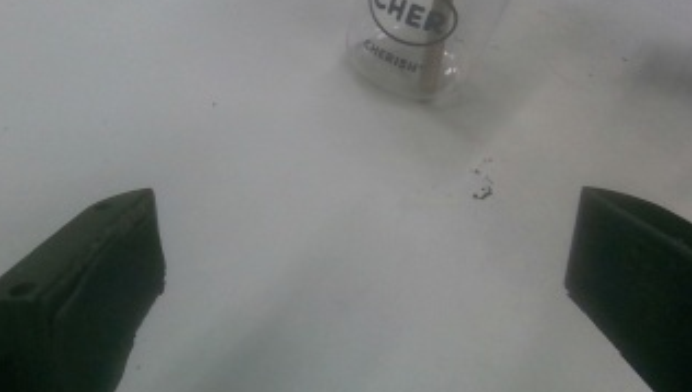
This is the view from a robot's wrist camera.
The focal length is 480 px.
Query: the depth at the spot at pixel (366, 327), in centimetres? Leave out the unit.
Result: 16.5
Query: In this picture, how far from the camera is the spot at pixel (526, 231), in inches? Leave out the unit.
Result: 8.3
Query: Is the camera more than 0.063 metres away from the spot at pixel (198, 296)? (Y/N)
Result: Y
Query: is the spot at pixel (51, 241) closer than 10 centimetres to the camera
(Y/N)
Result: Y
